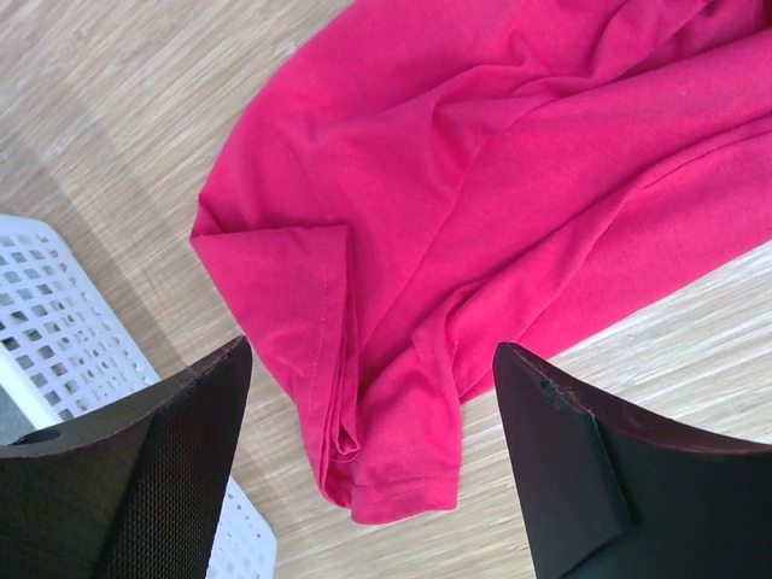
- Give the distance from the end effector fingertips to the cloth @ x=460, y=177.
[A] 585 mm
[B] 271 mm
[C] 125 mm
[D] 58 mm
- C
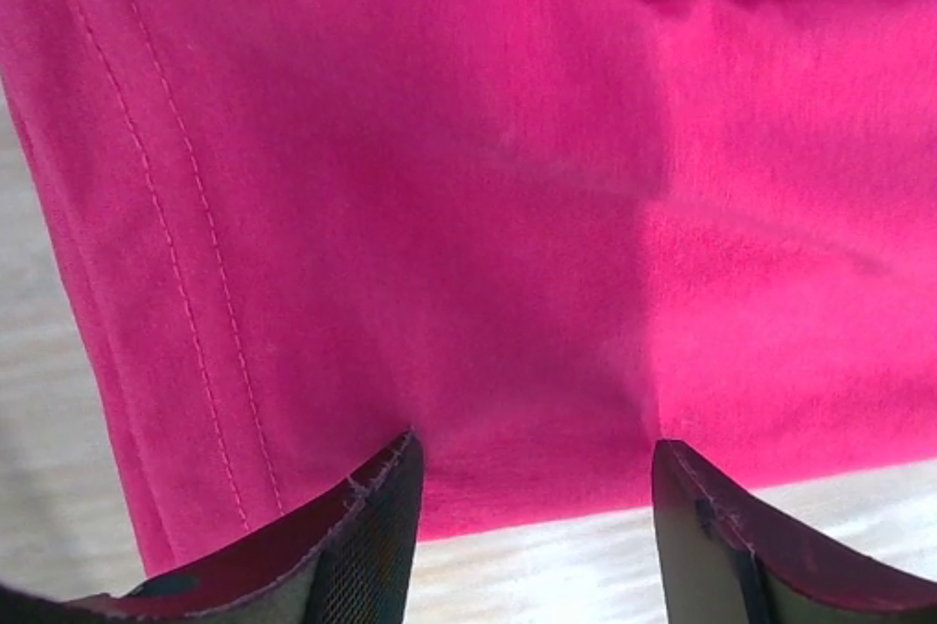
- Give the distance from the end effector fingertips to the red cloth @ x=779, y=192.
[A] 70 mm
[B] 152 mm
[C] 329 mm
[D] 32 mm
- A
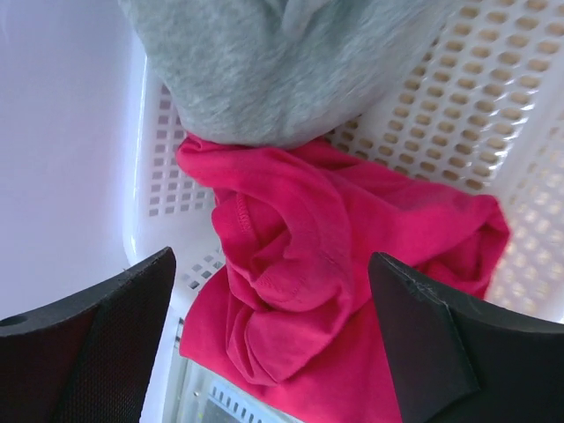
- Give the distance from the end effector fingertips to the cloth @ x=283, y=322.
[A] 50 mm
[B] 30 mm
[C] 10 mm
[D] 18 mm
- A
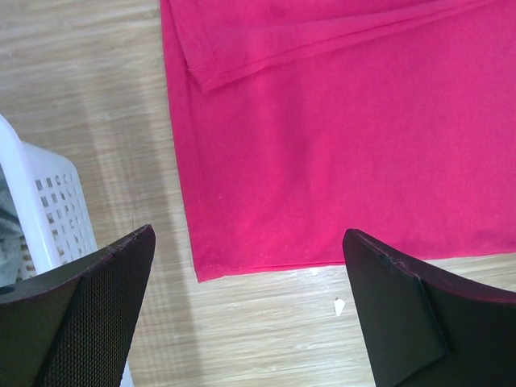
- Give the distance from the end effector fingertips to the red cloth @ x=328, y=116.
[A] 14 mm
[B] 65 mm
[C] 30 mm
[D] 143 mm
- D
